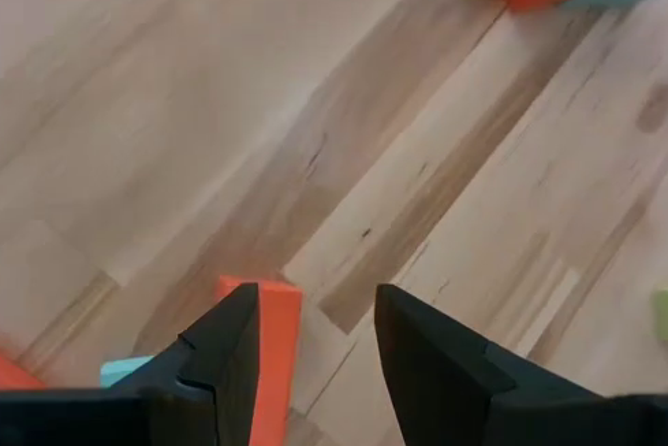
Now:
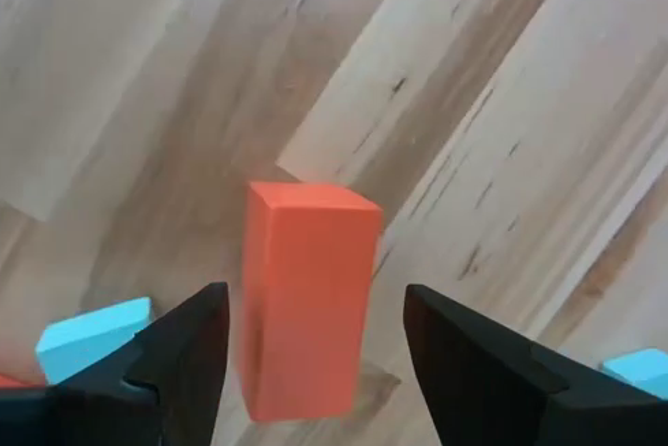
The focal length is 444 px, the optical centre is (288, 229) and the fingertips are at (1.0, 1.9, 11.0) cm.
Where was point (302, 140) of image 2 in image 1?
[300, 259]
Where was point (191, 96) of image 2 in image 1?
[234, 222]
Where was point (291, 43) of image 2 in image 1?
[300, 198]
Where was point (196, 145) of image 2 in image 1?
[231, 252]
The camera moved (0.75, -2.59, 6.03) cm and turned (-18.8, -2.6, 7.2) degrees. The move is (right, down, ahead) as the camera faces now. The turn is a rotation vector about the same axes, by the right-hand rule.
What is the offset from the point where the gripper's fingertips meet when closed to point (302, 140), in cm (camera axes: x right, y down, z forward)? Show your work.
In image 1: (300, 259)
Lens distortion: small
With the camera's turn undone = (300, 259) rotated by (18.8, 2.6, -7.2) degrees = (315, 108)
Disparity in y = 108 - 140 = -32 px
Pixels from centre = 108 - 229 = -121 px
Depth = (focal length * move down - pixels from centre * move ahead) / disparity = (444 * (-2.59) - (-121) * 6.03) / (-32) = (-1149.96 - (-729.63)) / (-32) = -420.33 / (-32) = 13.1 cm
Right of the camera = (x - centre x) * depth / focal length = (302 - 288) * 13.1 / 444 = 0.4 cm
Down from the camera = (y - centre y) * depth / focal length = (140 - 229) * 13.1 / 444 = -2.6 cm
From the fingertips = (right, down, depth) - fingertips = (0.4, -2.6, 13.1) - (1.0, 1.9, 11.0) = (-0.6, -4.5, 2.1) cm
Between the fingers? no
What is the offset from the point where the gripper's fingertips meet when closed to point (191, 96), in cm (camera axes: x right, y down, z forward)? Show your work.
In image 1: (234, 222)
Lens distortion: small
With the camera's turn undone = (234, 222) rotated by (18.8, 2.6, -7.2) degrees = (242, 77)
Disparity in x = 242 - 191 = 51 px
Pixels from centre = 242 - 288 = -46 px
Depth = (focal length * move right - pixels from centre * move ahead) / disparity = (444 * 0.75 - (-46) * 6.03) / 51 = (333 - (-277.38)) / 51 = 610.38 / 51 = 12.0 cm
Right of the camera = (x - centre x) * depth / focal length = (191 - 288) * 12.0 / 444 = -2.6 cm
Down from the camera = (y - centre y) * depth / focal length = (96 - 229) * 12.0 / 444 = -3.6 cm
From the fingertips = (right, down, depth) - fingertips = (-2.6, -3.6, 12.0) - (1.0, 1.9, 11.0) = (-3.6, -5.5, 1.0) cm
Between the fingers? no
